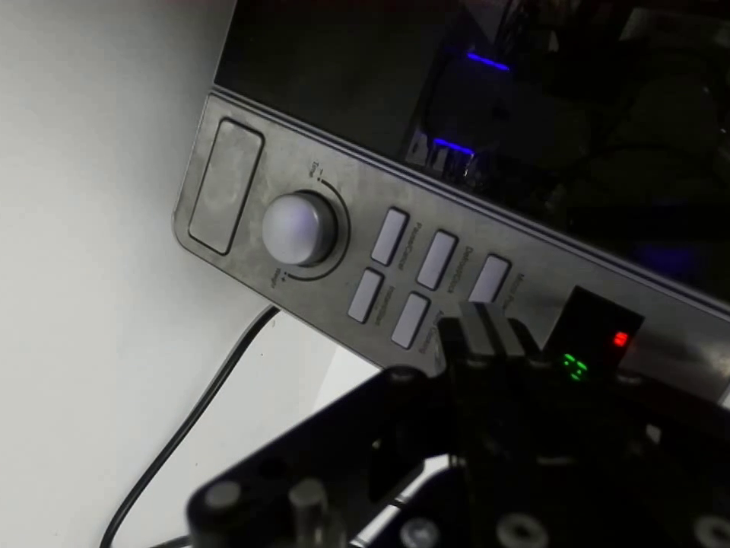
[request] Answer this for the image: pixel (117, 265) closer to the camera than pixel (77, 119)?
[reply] No.
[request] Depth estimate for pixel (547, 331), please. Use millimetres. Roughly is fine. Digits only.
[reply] 184
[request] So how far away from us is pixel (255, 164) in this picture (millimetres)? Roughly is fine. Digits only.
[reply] 233
